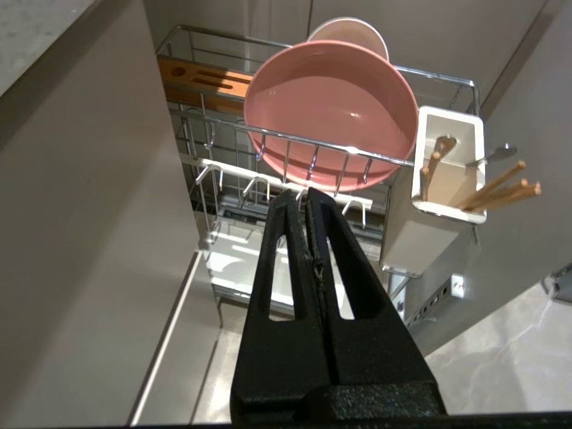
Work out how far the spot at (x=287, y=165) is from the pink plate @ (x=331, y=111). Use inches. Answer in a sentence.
The distance separating the spot at (x=287, y=165) and the pink plate @ (x=331, y=111) is roughly 3.7 in.

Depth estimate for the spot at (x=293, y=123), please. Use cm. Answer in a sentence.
Seen from the camera, the spot at (x=293, y=123) lies at a depth of 48.7 cm.

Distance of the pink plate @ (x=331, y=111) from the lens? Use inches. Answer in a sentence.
The estimated depth of the pink plate @ (x=331, y=111) from the camera is 18.5 in.

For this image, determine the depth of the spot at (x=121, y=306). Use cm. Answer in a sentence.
Relative to the camera, the spot at (x=121, y=306) sits at a depth of 32.5 cm.

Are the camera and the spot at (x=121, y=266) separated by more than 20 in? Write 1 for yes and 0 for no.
0

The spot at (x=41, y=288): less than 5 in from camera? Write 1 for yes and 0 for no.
0

